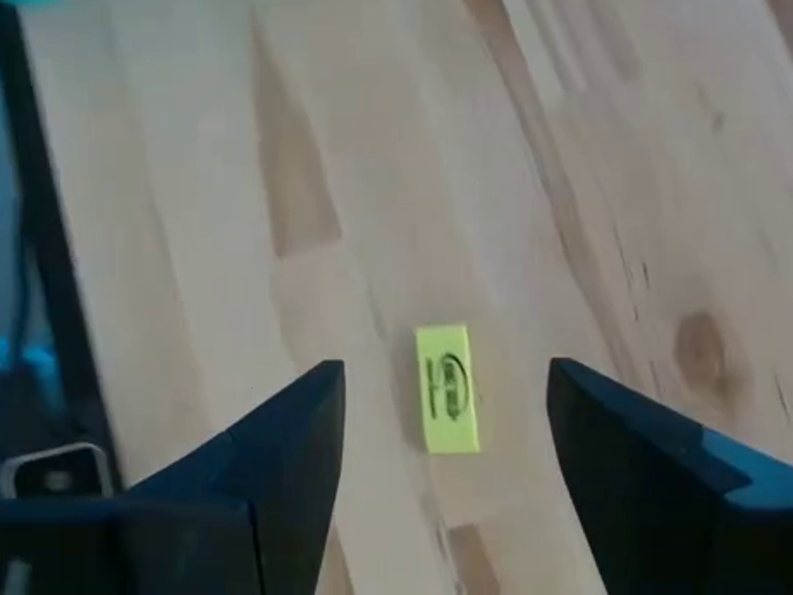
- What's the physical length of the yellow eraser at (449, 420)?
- Maybe 49 millimetres.
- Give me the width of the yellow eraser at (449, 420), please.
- Just about 21 millimetres.
